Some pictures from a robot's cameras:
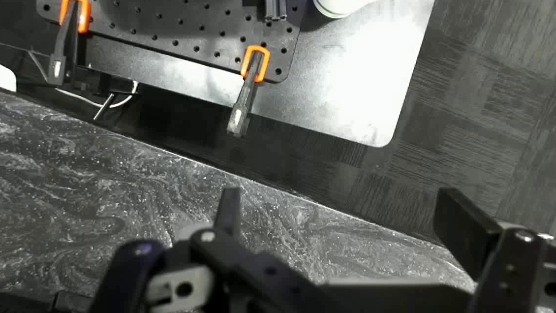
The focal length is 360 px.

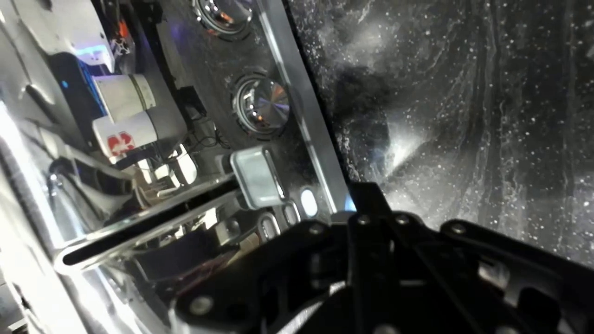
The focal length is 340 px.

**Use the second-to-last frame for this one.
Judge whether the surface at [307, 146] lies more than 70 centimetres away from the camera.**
yes

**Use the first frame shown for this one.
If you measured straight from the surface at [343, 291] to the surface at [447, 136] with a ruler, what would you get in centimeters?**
153.9 centimetres

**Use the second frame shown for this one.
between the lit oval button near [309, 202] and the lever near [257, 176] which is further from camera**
the lit oval button

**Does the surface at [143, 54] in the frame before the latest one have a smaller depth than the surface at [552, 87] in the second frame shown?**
no

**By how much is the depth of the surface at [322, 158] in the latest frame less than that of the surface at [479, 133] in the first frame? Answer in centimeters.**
126.2 centimetres

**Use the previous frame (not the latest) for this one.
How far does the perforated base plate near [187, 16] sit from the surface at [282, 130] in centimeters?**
94.9 centimetres

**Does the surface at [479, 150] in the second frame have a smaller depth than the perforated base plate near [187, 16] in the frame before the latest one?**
yes

